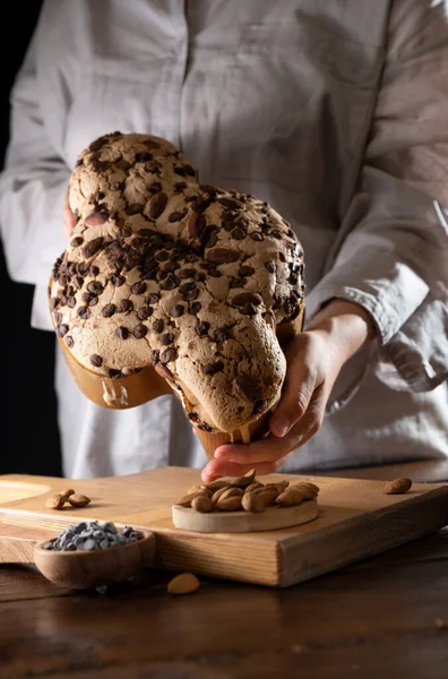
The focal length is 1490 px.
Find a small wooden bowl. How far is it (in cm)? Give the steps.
Pixel: (95, 563)
Edge pixels: (39, 569), (153, 556)
Span in the image = √((153 - 39)² + (569 - 556)²) = 115 px
Actual span ≈ 8.2 cm
Depth = focal length × actual span / span in the image = 1490 × 8.2 / 115 = 106.2 cm
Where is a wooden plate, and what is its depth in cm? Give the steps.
Pixel: (243, 518)
Edge pixels: (173, 522), (317, 515)
Span in the image = √((317 - 173)² + (522 - 515)²) = 144 px
Actual span ≈ 10.9 cm
Depth = focal length × actual span / span in the image = 1490 × 10.9 / 144 = 112.8 cm
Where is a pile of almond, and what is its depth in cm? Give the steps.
Pixel: (247, 495)
Edge pixels: (178, 500), (318, 491)
Span in the image = √((318 - 178)² + (500 - 491)²) = 140 px
Actual span ≈ 10.8 cm
Depth = focal length × actual span / span in the image = 1490 × 10.8 / 140 = 114.9 cm
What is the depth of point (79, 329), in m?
1.19
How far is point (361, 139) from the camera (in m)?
1.53
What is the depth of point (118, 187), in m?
1.23
